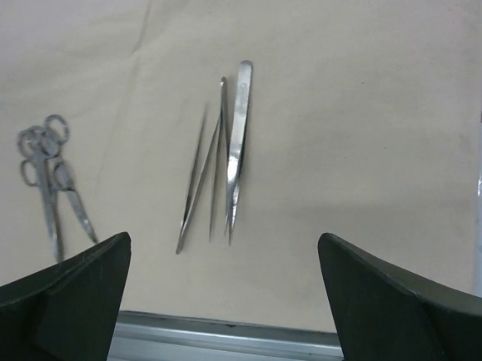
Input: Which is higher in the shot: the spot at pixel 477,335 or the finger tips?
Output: The finger tips
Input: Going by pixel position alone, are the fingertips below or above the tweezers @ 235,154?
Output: Below
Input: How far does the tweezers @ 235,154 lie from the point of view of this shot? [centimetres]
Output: 25.3 centimeters
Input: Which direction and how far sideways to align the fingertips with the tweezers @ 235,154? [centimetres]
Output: Right: 0.7 centimeters
